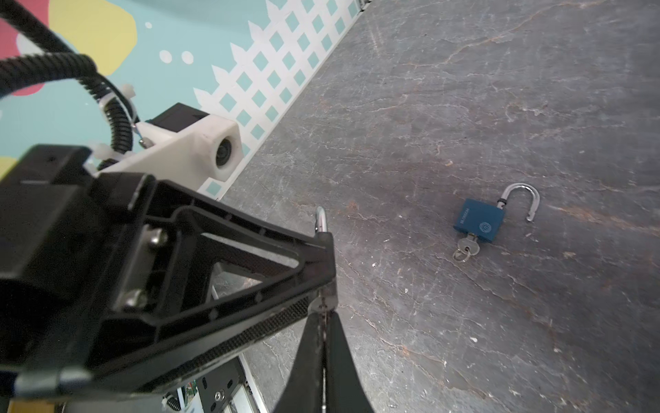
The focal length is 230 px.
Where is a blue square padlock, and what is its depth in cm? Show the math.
Location: (480, 217)
Edges: (474, 234), (485, 203)
Size in pixels = √((485 - 474)² + (234 - 203)²) = 33 px
True size ≈ 3.4 cm
Distance = focal length × true size / size in pixels = 230 × 3.4 / 33 = 23.7 cm
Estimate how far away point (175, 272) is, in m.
0.084
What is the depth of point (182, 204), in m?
0.097
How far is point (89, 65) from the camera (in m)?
0.115
